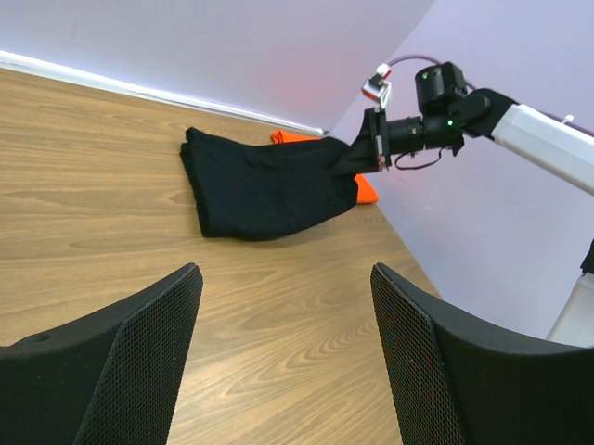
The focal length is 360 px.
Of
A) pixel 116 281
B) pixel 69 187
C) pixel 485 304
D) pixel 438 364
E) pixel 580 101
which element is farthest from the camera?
pixel 485 304

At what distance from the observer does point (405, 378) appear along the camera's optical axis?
0.104m

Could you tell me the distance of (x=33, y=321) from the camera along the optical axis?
337mm

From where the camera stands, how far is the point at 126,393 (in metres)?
0.087

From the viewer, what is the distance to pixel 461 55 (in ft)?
2.667

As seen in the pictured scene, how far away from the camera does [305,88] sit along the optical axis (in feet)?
2.913

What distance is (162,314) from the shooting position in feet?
0.358

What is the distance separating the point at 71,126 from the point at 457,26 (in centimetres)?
81.2

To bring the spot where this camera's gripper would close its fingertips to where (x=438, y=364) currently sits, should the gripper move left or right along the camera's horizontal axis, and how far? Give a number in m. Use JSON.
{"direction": "right", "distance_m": 0.036}

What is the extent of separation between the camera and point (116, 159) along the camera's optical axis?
0.517m

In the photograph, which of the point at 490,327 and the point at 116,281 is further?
the point at 116,281

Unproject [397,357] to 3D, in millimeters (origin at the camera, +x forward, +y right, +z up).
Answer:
(112, 30, -40)

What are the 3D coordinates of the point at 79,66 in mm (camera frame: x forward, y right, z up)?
(593, -364, 267)

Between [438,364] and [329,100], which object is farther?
[329,100]

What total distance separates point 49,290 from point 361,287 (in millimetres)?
479

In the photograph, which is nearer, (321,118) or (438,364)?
(438,364)

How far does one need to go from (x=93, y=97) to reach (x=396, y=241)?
675 millimetres

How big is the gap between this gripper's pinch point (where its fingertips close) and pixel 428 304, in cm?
6.6

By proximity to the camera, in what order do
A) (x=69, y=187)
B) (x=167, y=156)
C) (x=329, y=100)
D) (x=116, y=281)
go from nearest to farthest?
(x=116, y=281) < (x=69, y=187) < (x=167, y=156) < (x=329, y=100)

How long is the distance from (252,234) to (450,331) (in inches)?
19.05

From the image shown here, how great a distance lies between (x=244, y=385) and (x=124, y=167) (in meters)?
0.342

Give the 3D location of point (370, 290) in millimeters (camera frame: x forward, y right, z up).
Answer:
(677, 132, -117)

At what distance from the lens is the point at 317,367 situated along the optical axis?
495 mm

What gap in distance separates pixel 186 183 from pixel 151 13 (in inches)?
11.18

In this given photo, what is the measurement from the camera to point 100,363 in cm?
7.6

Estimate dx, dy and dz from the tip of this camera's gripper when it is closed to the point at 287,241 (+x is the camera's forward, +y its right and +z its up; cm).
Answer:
(47.7, -1.6, -0.7)

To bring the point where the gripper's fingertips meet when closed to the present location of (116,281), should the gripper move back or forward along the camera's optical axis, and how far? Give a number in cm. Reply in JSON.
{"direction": "forward", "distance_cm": 25.7}
